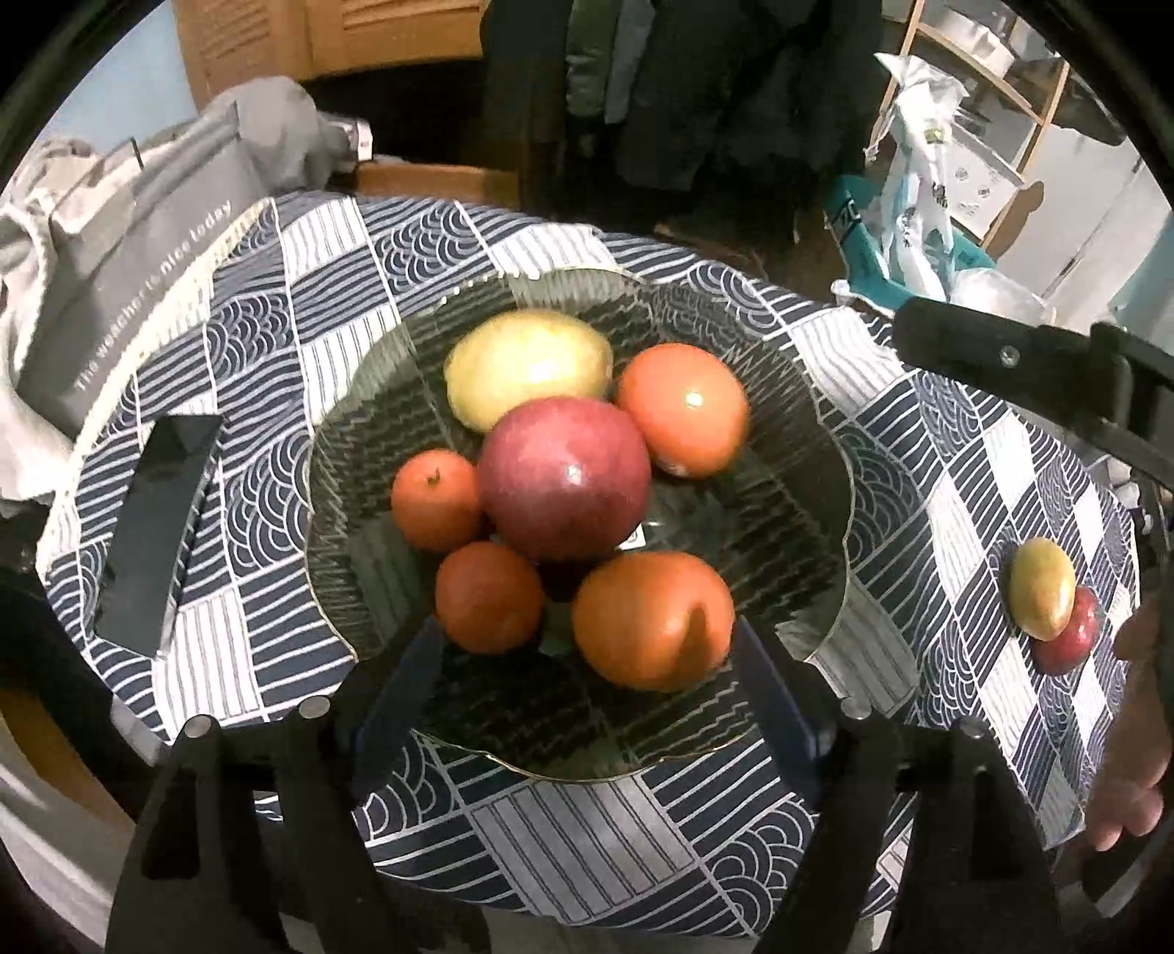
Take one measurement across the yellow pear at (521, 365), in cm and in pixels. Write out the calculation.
Real span ≈ 7.8 cm
Edges: (446, 387), (608, 340)
Apparent span = √((608 − 446)² + (387 − 340)²) = 169 px
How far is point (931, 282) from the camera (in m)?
0.392
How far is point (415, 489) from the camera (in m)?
0.181
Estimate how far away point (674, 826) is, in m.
0.155
